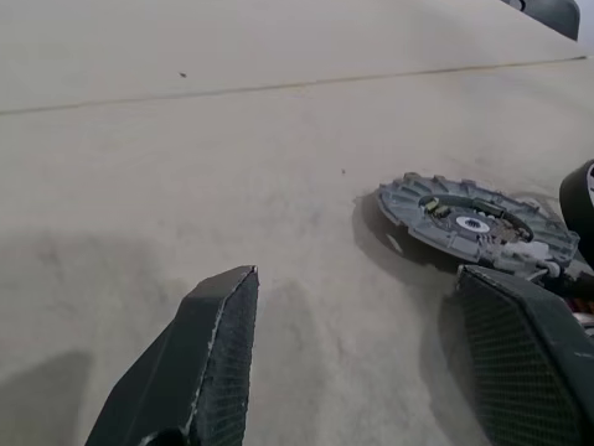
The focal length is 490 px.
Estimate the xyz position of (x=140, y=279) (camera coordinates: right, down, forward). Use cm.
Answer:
(-5.1, 1.9, 16.2)

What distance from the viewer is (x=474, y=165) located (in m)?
0.281

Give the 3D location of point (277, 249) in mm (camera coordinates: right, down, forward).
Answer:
(-7, 10, 188)

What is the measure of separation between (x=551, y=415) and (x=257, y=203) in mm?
155

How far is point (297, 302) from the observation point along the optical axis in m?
0.170

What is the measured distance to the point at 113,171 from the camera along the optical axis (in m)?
0.200

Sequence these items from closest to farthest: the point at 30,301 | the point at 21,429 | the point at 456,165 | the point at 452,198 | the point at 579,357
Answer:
the point at 579,357, the point at 21,429, the point at 30,301, the point at 452,198, the point at 456,165

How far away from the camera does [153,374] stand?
67mm

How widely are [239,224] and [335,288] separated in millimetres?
45

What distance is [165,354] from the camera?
7.0cm

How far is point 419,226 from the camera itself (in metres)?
0.201

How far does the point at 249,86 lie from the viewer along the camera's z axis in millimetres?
281

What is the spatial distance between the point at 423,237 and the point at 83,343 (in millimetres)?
129

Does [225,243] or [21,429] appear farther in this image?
[225,243]

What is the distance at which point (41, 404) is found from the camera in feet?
0.410

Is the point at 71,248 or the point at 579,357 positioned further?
the point at 71,248

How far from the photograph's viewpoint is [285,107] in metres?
0.273

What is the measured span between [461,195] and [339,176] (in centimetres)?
5.9

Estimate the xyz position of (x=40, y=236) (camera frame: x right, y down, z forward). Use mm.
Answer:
(-86, 4, 166)

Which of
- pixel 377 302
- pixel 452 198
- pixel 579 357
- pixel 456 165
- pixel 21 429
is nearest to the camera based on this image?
pixel 579 357

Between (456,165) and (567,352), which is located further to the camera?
(456,165)

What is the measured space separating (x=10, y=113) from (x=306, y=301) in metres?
0.151

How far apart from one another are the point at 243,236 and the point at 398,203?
0.229 ft
